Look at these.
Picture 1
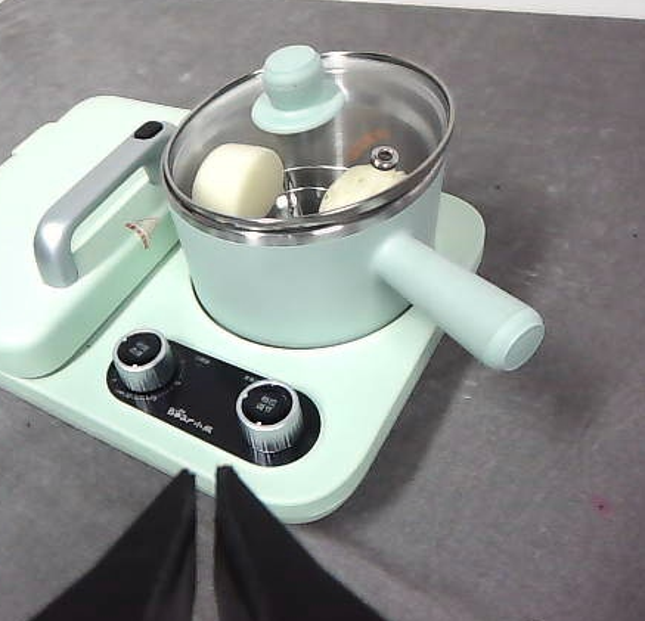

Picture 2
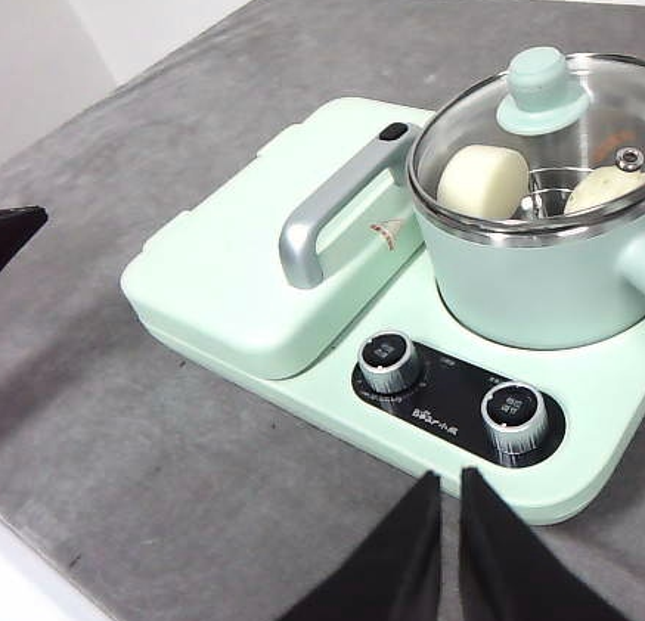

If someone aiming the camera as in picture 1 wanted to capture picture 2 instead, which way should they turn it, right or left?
Left
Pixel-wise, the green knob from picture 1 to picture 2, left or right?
Right
